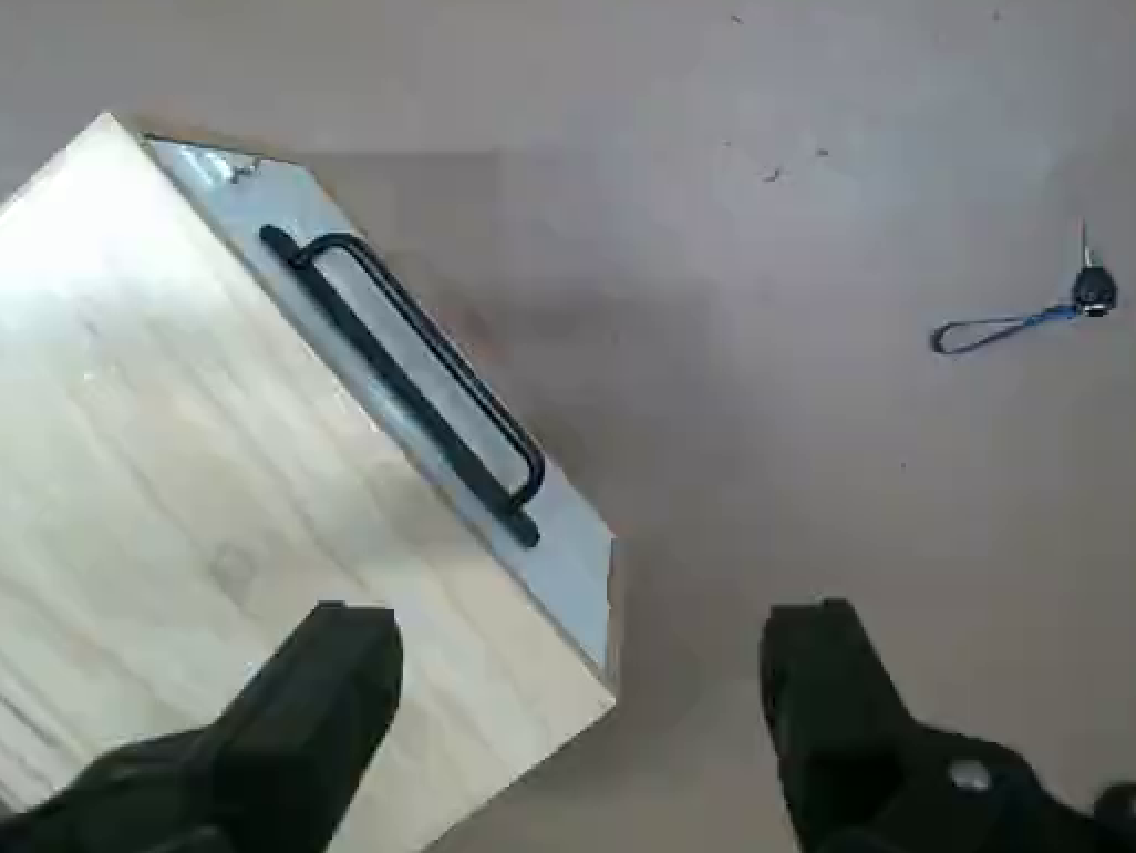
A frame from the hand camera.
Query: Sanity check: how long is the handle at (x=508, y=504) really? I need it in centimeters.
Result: 16.5 centimetres
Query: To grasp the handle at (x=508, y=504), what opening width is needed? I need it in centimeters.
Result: 3.6 centimetres
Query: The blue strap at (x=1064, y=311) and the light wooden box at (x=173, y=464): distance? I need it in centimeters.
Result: 54.1 centimetres
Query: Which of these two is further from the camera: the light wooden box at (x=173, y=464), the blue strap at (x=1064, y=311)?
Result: The blue strap
